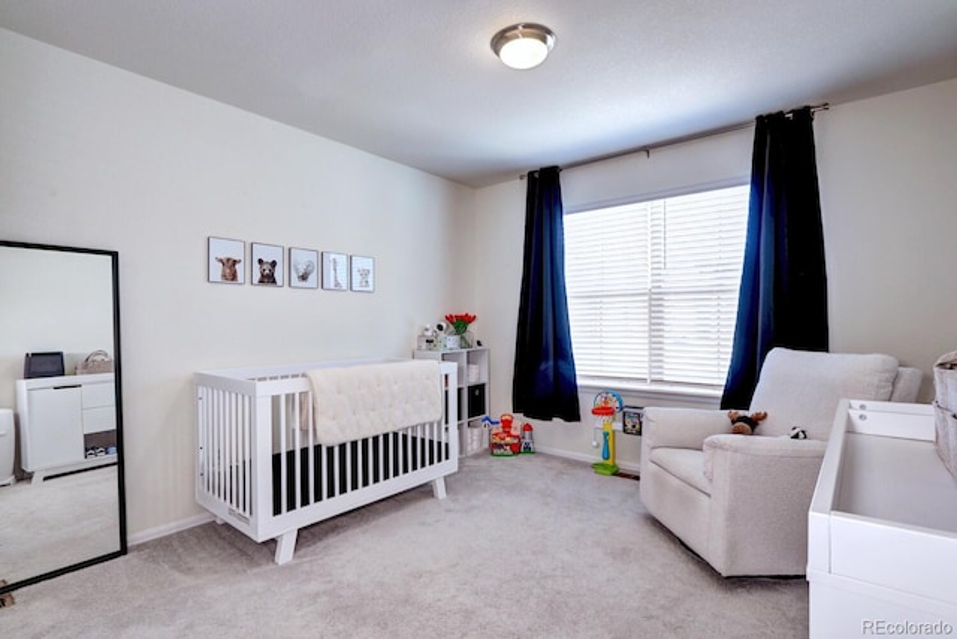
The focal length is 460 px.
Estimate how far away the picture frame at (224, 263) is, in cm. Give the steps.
Edge pixels: (226, 238), (226, 283)
Physical span ≈ 25.5 cm
Apparent span = 283 − 238 = 45 px
Distance = focal length × physical span / apparent span = 460 × 25.5 / 45 = 260.7 cm
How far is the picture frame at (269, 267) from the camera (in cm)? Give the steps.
Edge pixels: (267, 243), (268, 286)
Physical span ≈ 25.6 cm
Apparent span = √((268 − 267)² + (286 − 243)²) = 43 px
Distance = focal length × physical span / apparent span = 460 × 25.6 / 43 = 273.9 cm
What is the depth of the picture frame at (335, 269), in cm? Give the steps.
Edge pixels: (335, 252), (335, 291)
Physical span ≈ 26.1 cm
Apparent span = 291 − 252 = 39 px
Distance = focal length × physical span / apparent span = 460 × 26.1 / 39 = 307.8 cm
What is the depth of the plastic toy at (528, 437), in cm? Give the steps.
Edge pixels: (528, 422), (527, 453)
Physical span ≈ 25.7 cm
Apparent span = √((528 − 527)² + (453 − 422)²) = 31 px
Distance = focal length × physical span / apparent span = 460 × 25.7 / 31 = 381.4 cm
